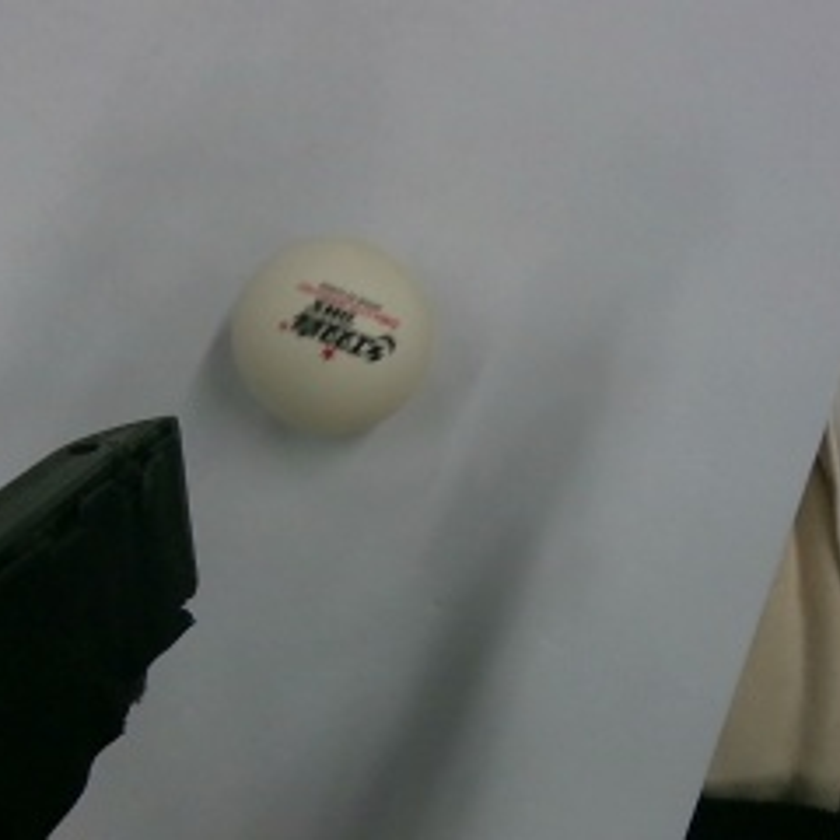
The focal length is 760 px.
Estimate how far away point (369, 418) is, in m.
0.15
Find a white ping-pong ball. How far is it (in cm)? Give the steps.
Position in the image: (330, 320)
Edge pixels: (264, 267), (400, 403)
Size in pixels = sqrt((400 - 264)^2 + (403 - 267)^2) = 192 px
True size ≈ 3.7 cm
Distance from the camera = focal length * true size / size in pixels = 760 * 3.7 / 192 = 14.6 cm
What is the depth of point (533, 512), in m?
0.18
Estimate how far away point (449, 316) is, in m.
0.18
